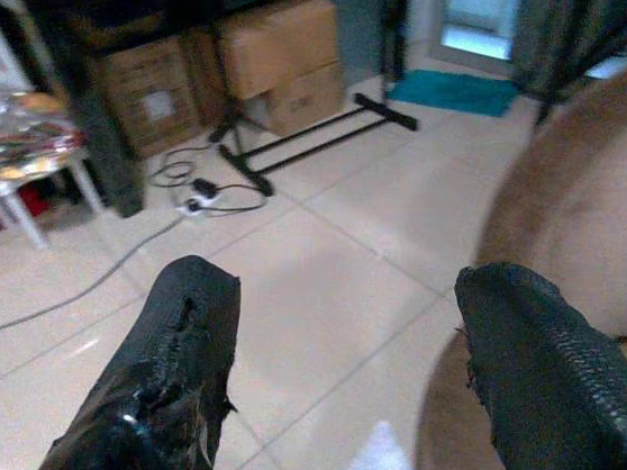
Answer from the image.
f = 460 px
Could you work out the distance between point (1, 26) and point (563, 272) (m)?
roughly 1.656 metres

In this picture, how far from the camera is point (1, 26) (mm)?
roughly 1387 millimetres

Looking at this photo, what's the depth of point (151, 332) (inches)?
roughly 2.7 inches

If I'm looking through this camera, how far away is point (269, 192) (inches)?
roughly 57.5 inches

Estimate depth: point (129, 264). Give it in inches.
roughly 50.8 inches

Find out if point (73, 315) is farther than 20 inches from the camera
yep

